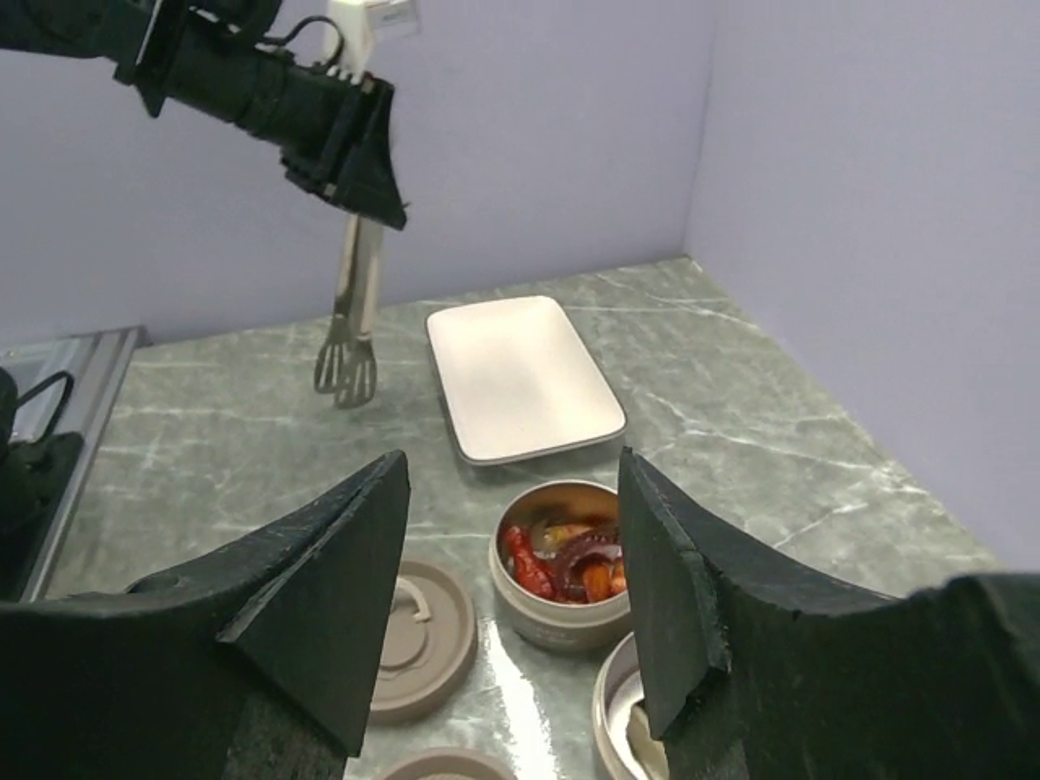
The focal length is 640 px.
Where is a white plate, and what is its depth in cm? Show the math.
Location: (528, 394)
Endpoints: (445, 395), (590, 359)
Size in the image = sqrt((590 - 445)**2 + (395 - 359)**2) = 149 px
Actual size ~ 15.0 cm
Distance = focal length * actual size / size in the image = 640 * 15.0 / 149 = 64.4 cm
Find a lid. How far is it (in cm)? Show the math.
Location: (431, 626)
Endpoints: (416, 717), (445, 570)
Size in the image = sqrt((445 - 416)**2 + (717 - 570)**2) = 150 px
Actual size ~ 10.0 cm
Distance = focal length * actual size / size in the image = 640 * 10.0 / 150 = 42.7 cm
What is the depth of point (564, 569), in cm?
43.3
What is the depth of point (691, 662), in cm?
7.5
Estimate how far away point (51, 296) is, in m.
0.72
